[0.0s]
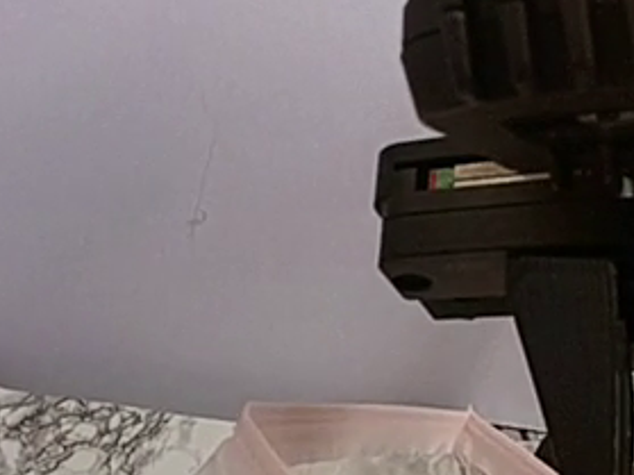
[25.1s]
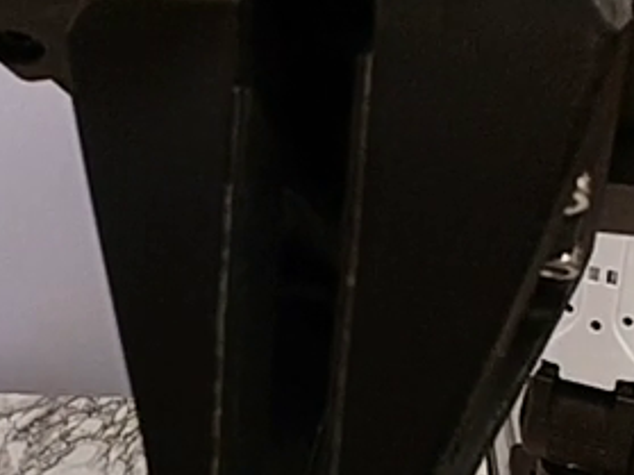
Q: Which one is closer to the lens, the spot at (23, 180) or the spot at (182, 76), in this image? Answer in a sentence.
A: Of the spot at (182, 76) and the spot at (23, 180), the one nearer the lens is the spot at (182, 76).
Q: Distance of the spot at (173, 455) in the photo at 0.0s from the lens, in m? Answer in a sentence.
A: The spot at (173, 455) in the photo at 0.0s appears at a camera distance of 0.635m.
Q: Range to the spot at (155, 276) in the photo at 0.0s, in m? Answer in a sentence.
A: From where the picture was taken, the spot at (155, 276) in the photo at 0.0s is about 0.694m away.
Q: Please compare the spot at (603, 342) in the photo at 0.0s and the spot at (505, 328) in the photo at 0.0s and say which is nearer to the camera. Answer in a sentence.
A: The spot at (603, 342) in the photo at 0.0s and the spot at (505, 328) in the photo at 0.0s differ in depth, and the closer of them is the spot at (603, 342) in the photo at 0.0s.
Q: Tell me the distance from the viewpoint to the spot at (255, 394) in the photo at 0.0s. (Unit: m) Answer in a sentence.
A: The camera is separated from the spot at (255, 394) in the photo at 0.0s by 0.734m.
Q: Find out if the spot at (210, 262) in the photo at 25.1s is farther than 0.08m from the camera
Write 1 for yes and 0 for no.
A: 0
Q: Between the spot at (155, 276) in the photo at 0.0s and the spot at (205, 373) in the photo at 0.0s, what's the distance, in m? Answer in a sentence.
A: The real-world distance between the spot at (155, 276) in the photo at 0.0s and the spot at (205, 373) in the photo at 0.0s is approximately 0.110m.
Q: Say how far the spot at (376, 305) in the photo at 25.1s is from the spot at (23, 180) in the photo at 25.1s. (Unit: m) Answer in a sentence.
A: The spot at (376, 305) in the photo at 25.1s and the spot at (23, 180) in the photo at 25.1s are 0.674m apart.
